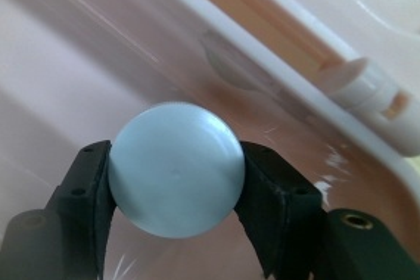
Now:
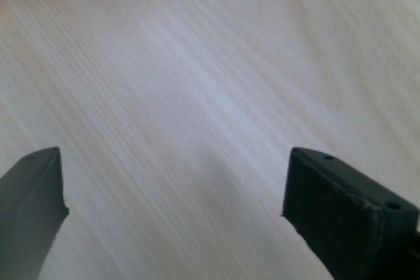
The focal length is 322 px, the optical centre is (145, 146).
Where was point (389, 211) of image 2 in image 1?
on the gripper
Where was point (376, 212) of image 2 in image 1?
on the gripper
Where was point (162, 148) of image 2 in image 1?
out of view
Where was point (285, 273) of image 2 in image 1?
out of view
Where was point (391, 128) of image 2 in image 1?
out of view
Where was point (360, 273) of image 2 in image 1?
on the gripper
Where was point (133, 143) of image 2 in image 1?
out of view
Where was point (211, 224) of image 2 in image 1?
out of view
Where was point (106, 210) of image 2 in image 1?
out of view
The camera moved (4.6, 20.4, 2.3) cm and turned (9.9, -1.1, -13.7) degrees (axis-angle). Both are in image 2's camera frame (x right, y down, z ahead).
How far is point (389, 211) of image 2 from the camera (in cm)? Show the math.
Match in image 1: it moves with the camera, so can't triangulate
Estimated depth ≈ 6.3 cm
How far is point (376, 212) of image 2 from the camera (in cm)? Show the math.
Match in image 1: it moves with the camera, so can't triangulate
Estimated depth ≈ 6.4 cm
